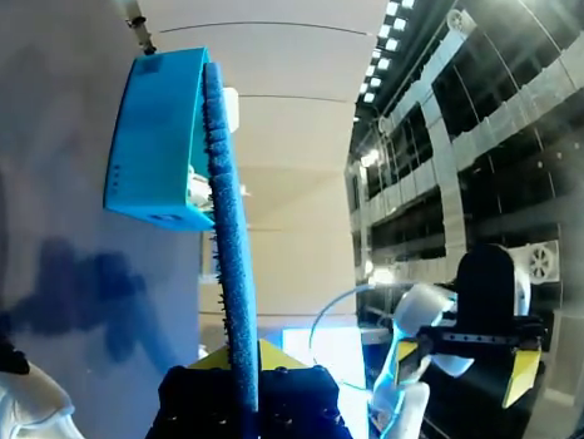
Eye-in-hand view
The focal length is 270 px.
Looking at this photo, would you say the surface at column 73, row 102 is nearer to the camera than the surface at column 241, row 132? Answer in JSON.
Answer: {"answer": true}
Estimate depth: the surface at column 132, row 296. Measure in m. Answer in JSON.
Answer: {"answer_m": 0.42}
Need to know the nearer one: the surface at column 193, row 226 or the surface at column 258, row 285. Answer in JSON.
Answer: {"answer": "surface at column 193, row 226"}
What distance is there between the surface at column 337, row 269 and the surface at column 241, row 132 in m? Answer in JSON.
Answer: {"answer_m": 1.66}
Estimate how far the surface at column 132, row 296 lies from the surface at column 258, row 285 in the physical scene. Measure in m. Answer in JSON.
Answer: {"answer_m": 2.00}
